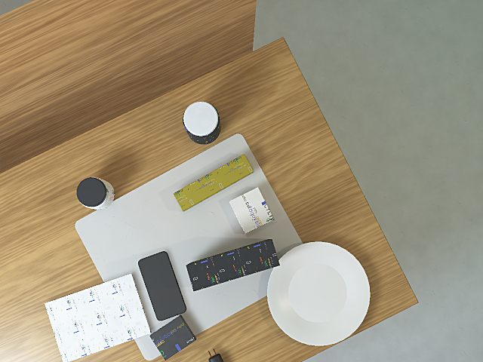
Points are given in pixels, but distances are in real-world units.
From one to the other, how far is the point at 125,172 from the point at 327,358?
4.034ft

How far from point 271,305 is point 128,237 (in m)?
0.384

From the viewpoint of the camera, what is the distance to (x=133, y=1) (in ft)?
4.603

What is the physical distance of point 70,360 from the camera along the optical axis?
59.92 inches

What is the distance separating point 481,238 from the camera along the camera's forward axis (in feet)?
7.978

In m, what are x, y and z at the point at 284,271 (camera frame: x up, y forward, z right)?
(-0.218, 1.540, 0.103)

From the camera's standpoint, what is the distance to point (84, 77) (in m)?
1.706

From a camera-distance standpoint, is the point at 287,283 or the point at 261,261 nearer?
the point at 261,261

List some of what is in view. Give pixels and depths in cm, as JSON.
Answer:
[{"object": "box", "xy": [213, 182], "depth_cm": 153.5}, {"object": "book", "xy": [97, 318], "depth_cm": 153.0}]

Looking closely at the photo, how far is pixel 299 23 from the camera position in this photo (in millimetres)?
2501

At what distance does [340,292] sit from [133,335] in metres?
0.509

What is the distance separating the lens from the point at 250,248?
1396 mm

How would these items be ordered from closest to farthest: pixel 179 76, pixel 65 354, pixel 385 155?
pixel 65 354 < pixel 179 76 < pixel 385 155

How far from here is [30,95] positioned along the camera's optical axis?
164.8 centimetres

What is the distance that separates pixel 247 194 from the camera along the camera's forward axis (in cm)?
154.2

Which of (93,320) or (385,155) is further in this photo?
(385,155)

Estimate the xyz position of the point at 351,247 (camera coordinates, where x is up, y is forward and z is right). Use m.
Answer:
(-0.164, 1.561, 0.269)

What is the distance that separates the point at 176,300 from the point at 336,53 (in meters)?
1.344
